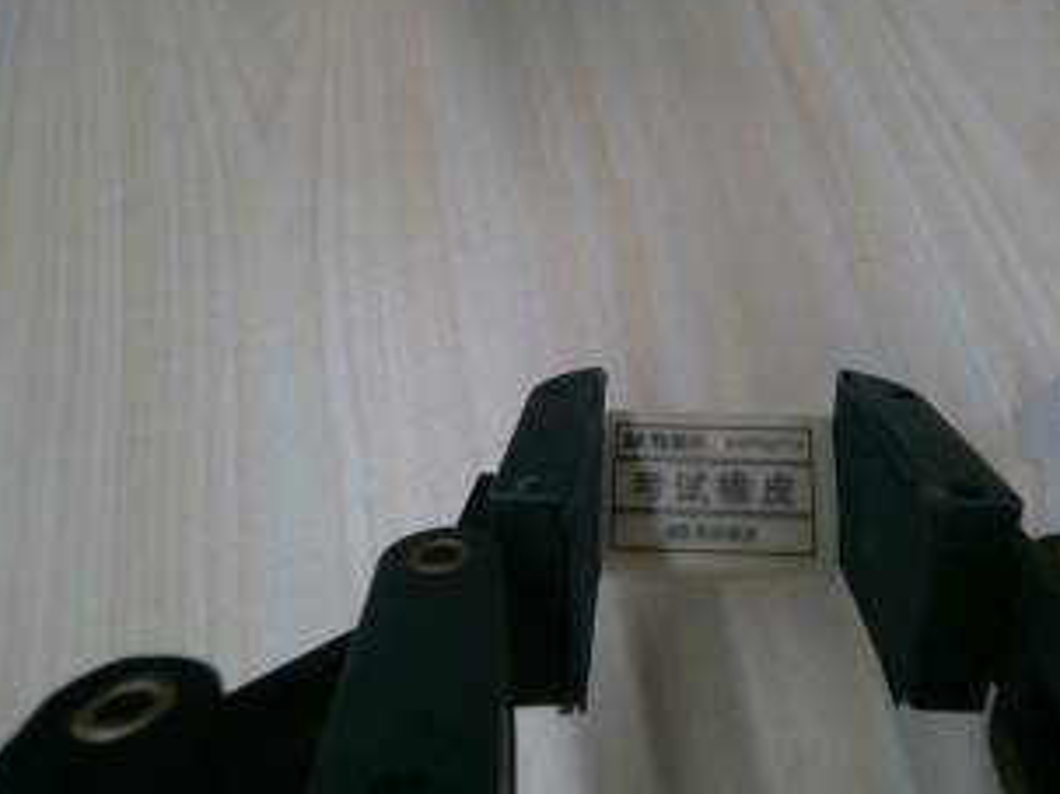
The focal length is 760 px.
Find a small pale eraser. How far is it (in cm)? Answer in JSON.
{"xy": [718, 480], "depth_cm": 9.6}
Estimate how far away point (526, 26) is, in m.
0.187
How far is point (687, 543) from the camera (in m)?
0.094
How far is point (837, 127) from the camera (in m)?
0.176
